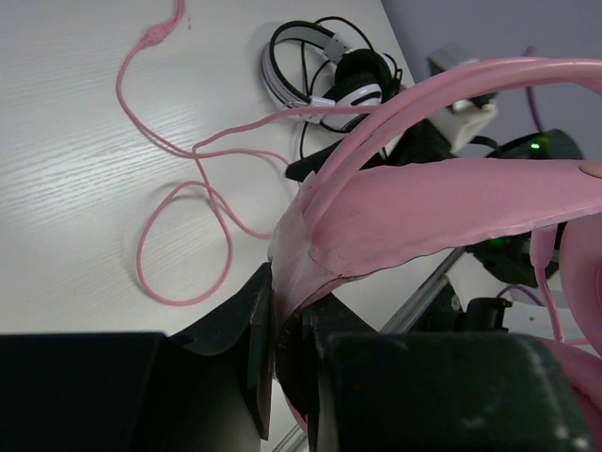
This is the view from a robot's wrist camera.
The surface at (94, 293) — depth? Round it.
35 cm.
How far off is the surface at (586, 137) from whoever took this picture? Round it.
62 cm.
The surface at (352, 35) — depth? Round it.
65 cm.
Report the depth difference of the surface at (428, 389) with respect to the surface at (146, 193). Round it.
-36 cm.
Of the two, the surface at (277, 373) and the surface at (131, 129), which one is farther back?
The surface at (131, 129).
